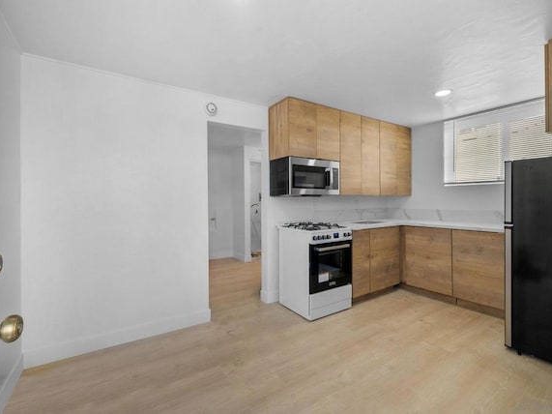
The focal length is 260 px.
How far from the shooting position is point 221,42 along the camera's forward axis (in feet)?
6.29

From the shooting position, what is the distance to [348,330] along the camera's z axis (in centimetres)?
258

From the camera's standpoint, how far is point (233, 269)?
488 cm

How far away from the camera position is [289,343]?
2.34 metres

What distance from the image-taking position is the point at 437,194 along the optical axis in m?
3.96

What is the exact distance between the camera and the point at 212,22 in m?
1.71

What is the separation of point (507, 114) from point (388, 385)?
11.3 ft

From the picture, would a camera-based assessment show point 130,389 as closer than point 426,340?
Yes

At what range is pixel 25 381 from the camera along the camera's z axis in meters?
1.88

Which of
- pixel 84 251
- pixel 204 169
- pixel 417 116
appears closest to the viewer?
pixel 84 251

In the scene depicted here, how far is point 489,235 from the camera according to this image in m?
2.88

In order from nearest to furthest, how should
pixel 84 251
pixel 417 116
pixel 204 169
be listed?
pixel 84 251 → pixel 204 169 → pixel 417 116

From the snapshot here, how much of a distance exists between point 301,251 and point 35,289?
2328 mm

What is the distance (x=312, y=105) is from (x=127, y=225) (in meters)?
2.37

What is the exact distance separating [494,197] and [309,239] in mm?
2569

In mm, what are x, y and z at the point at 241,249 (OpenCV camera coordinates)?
(-757, 911, 5717)

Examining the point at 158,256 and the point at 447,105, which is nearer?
the point at 158,256

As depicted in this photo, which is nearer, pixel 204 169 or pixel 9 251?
pixel 9 251

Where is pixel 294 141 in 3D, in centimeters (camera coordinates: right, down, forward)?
(21, -74, 298)

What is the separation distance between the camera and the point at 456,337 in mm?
2453

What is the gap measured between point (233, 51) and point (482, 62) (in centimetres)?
207

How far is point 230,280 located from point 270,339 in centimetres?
188

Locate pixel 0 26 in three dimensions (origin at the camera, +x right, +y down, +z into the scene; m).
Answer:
(-1.71, -1.12, 1.63)
